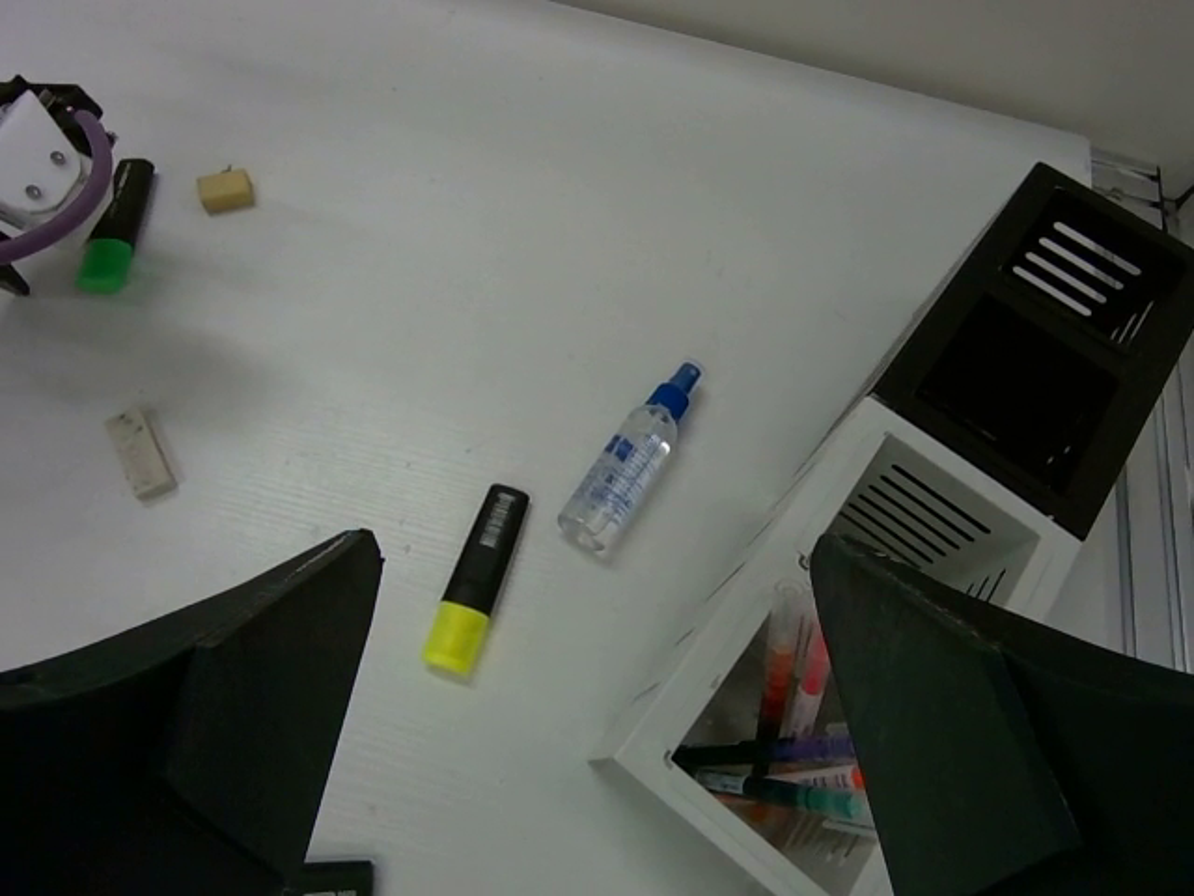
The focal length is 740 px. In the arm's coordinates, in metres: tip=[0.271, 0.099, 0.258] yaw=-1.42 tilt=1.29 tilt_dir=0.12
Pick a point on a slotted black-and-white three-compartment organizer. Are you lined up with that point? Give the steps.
Slotted black-and-white three-compartment organizer: at (972, 465)
Where the gripper would land if lowered straight down: (559, 693)
Error right in the image ~ 0.171 m
Error up in the image ~ 0.079 m
Image right, in the arm's axes = (cos(yaw), sin(yaw)) = (cos(-1.42), sin(-1.42)) = (0.150, -0.989)
Image up, in the arm's axes = (-sin(yaw), cos(yaw)) = (0.989, 0.150)
Move = error right * image right + error up * image up = 0.171 * (0.150, -0.989) + 0.079 * (0.989, 0.150) = (0.104, -0.157) m
Target = tip + move = (0.271, 0.099) + (0.104, -0.157) = (0.375, -0.058) m
Distance to move = sqrt(0.104**2 + (-0.157)**2) = 0.188 m
Lined up (within 0.02 m)? 0.188 >= 0.02, so no
